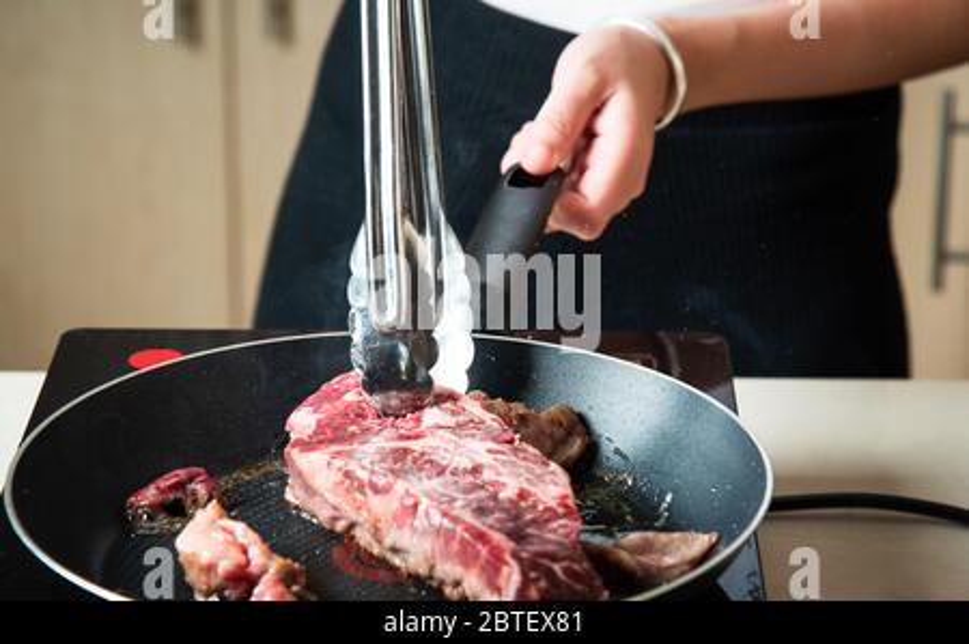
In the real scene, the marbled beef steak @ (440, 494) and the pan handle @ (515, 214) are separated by 16.4 cm, point to point.
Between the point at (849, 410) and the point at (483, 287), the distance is 25.2 cm.
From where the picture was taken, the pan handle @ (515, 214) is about 105.0 cm away.
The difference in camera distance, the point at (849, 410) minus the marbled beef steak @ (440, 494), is 24.0 cm.
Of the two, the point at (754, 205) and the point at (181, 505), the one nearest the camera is the point at (181, 505).
